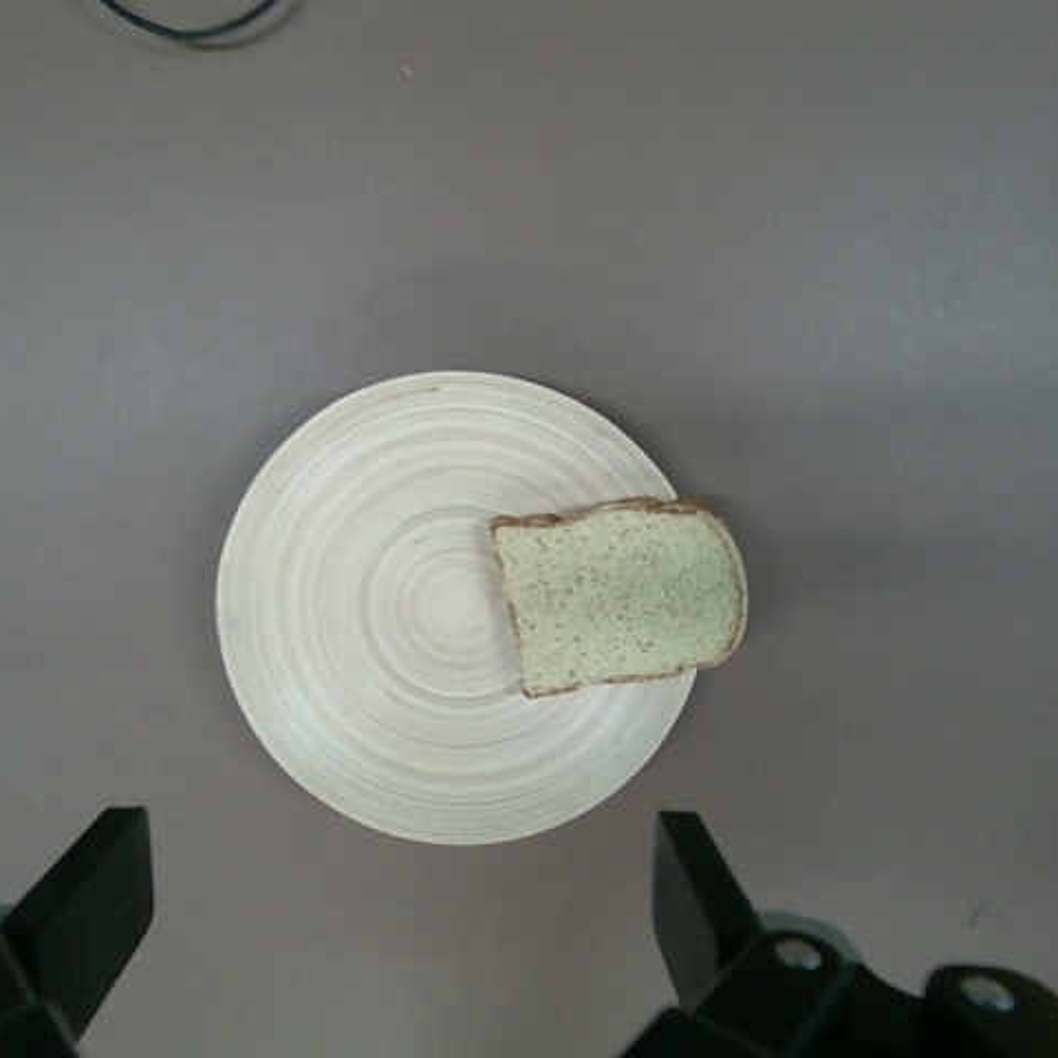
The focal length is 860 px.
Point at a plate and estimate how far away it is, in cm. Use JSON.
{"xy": [358, 596], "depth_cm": 55.9}
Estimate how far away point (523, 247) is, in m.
0.533
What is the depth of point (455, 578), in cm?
55.8
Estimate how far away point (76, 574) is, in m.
0.572
